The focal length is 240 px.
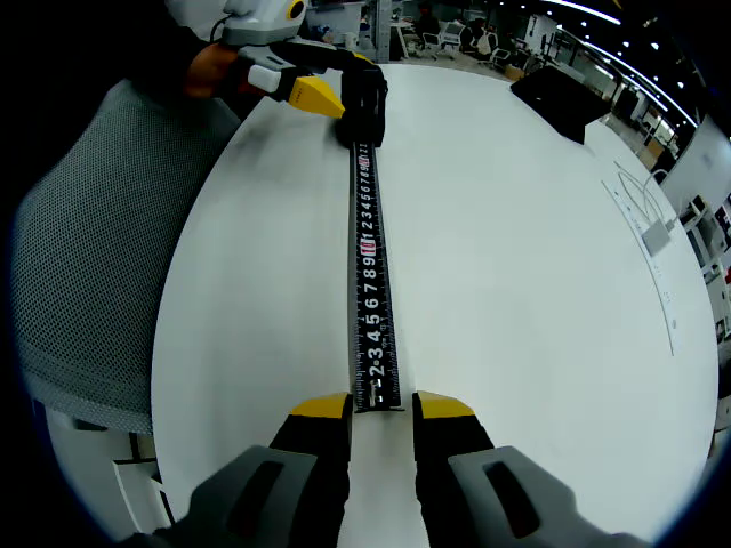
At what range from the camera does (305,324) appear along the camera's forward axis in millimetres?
150

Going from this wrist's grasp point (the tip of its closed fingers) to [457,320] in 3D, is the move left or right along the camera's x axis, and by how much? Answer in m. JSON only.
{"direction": "right", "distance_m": 0.050}

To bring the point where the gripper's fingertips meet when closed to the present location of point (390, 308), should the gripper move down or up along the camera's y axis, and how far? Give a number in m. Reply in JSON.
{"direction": "up", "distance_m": 0.045}

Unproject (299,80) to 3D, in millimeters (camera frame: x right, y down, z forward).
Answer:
(-56, -149, 128)

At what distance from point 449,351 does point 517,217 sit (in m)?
0.143

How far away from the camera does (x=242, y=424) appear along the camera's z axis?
11.9 cm

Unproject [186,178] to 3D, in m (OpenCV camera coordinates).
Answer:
(-0.229, -0.124, 0.210)

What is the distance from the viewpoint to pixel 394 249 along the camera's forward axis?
174 millimetres

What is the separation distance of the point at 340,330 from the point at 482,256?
0.385ft

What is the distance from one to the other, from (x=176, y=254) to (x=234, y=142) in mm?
190

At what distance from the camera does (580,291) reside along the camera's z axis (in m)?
0.159

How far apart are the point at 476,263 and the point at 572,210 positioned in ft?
0.563

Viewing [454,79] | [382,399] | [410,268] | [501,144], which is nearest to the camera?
[382,399]

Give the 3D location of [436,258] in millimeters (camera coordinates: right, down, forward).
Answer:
(45, -16, 171)

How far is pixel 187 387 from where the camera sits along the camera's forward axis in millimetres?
125

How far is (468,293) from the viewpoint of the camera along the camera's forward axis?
0.159m

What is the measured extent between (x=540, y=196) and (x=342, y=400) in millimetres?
267

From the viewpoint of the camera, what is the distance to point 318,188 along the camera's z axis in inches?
8.00

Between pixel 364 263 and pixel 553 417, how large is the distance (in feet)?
0.580

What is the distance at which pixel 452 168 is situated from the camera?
218mm

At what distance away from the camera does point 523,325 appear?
14.8 cm

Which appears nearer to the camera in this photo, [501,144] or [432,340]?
[432,340]

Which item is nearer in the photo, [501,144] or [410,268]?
[410,268]

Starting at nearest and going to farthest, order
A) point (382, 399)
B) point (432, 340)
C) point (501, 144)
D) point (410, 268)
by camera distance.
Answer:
point (382, 399)
point (432, 340)
point (410, 268)
point (501, 144)

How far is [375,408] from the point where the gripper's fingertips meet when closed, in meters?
0.016

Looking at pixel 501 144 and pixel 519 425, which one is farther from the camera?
pixel 501 144

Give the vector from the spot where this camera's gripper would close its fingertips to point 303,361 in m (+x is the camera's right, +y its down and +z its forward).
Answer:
(-0.048, -0.012, 0.014)
